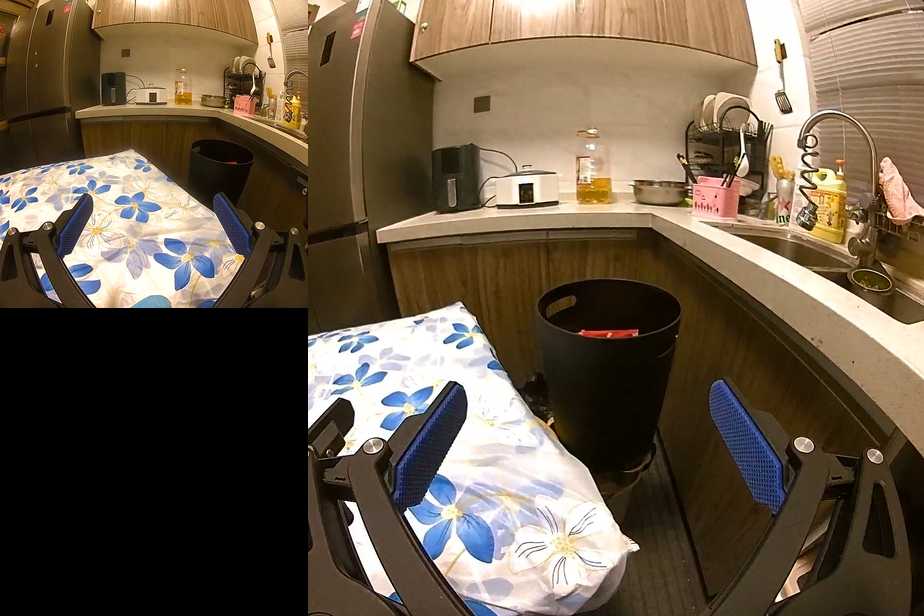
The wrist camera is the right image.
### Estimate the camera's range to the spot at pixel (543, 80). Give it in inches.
44.6 inches

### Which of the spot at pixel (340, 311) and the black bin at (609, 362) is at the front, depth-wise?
the black bin at (609, 362)

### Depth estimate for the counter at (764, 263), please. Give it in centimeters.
39.9 centimeters

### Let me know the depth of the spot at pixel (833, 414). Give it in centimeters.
26.1 centimeters

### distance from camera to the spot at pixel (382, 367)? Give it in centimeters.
35.6 centimeters

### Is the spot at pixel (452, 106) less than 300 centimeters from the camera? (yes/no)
yes

